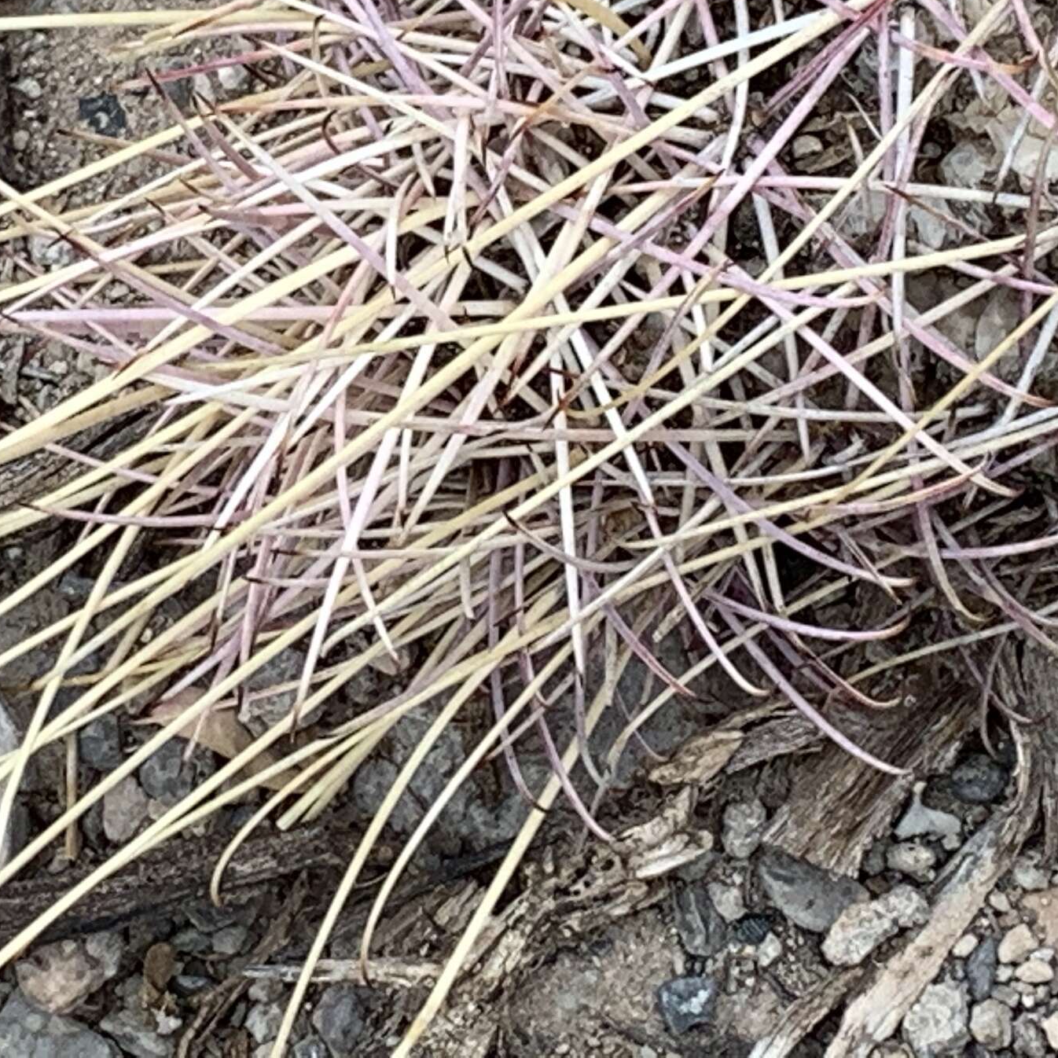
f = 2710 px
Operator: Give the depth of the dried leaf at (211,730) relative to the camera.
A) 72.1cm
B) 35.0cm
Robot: B
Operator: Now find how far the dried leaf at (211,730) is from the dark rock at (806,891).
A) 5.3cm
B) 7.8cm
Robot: B
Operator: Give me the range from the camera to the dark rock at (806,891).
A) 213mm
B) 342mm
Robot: B
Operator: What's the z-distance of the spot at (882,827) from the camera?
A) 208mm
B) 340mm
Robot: B
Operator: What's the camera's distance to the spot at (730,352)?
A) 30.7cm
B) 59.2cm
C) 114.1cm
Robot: A
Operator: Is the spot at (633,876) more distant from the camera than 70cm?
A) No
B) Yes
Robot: A
